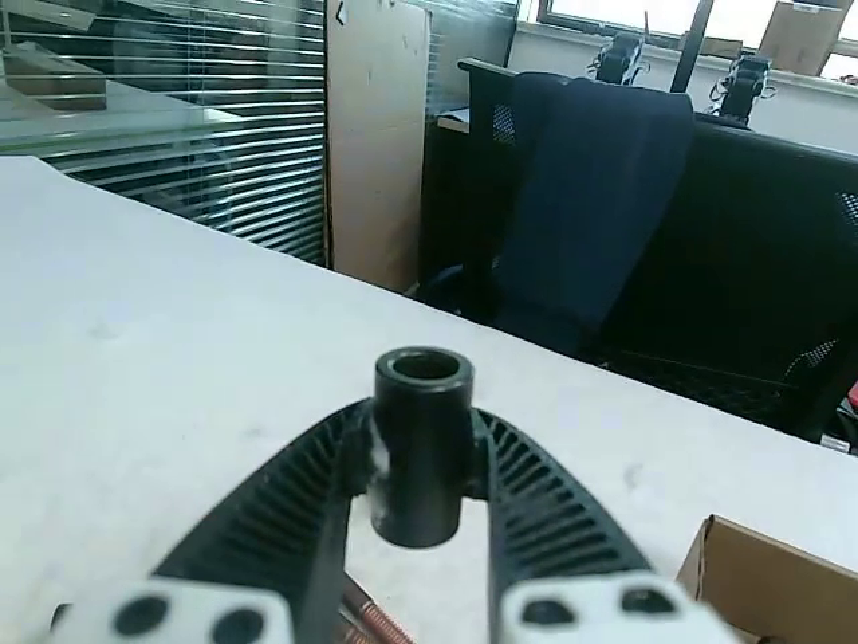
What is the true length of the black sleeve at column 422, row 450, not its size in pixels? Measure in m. 0.043 metres
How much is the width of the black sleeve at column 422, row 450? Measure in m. 0.021 metres
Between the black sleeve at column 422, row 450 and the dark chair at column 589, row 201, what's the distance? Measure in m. 0.501 metres
